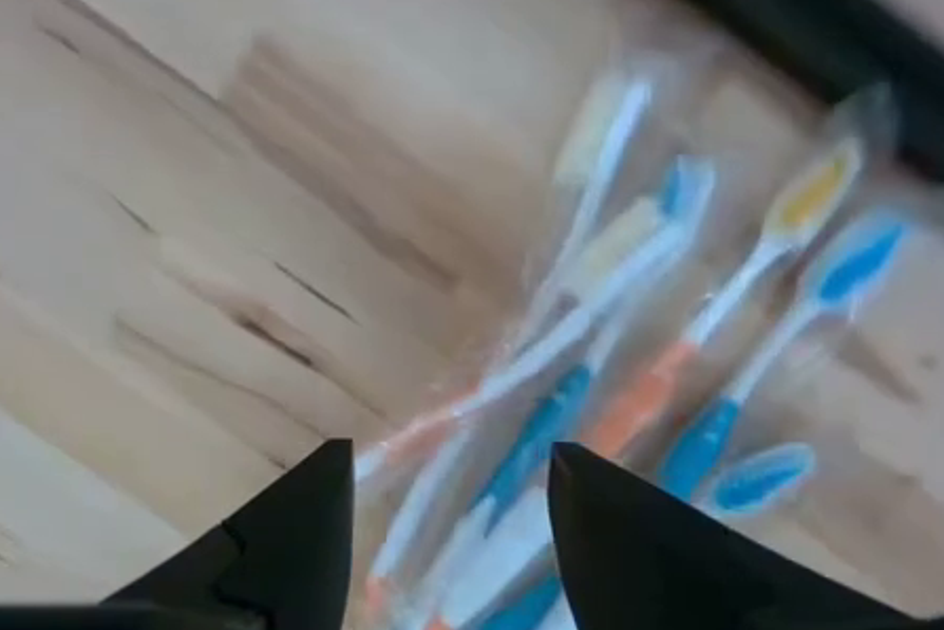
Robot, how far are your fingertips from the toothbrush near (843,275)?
Approximately 14.1 cm
